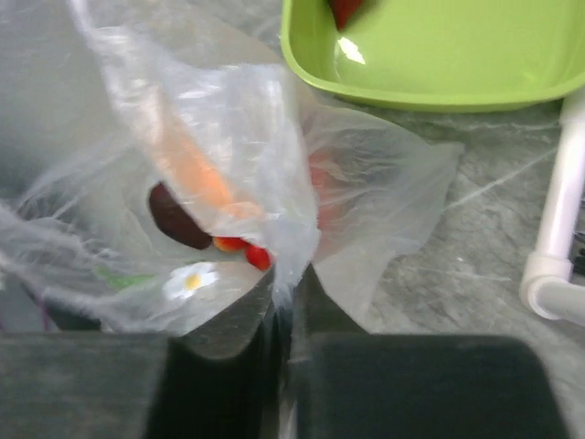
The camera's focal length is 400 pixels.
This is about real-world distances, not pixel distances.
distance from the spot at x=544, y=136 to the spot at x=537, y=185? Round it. approximately 2 inches
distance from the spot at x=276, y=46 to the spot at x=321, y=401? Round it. approximately 19 inches
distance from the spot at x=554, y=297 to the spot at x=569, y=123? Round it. approximately 6 inches
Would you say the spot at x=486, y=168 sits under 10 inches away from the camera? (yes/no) no
